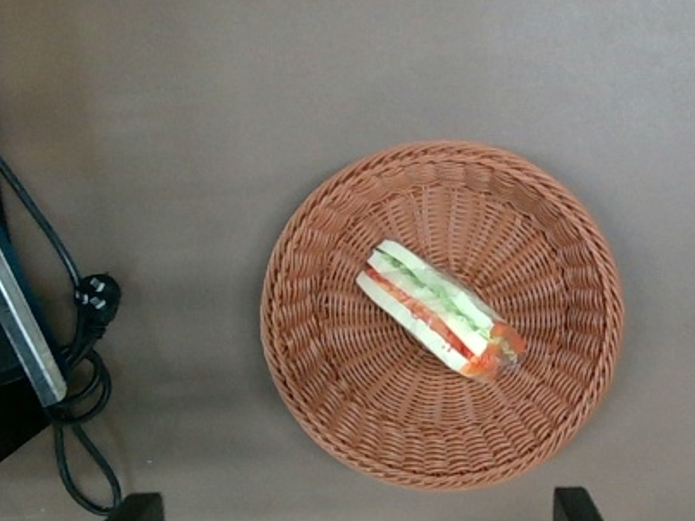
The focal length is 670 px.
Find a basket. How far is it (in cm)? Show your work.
Pixel: (473, 207)
Endpoints: (316, 190), (566, 440)
Apparent size = sqrt((566 - 316)**2 + (440 - 190)**2) = 354 px
Real size ~ 29.4 cm
Depth = focal length * real size / apparent size = 670 * 29.4 / 354 = 55.6 cm
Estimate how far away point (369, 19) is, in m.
0.548
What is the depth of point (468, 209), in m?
0.569
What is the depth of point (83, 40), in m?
0.547
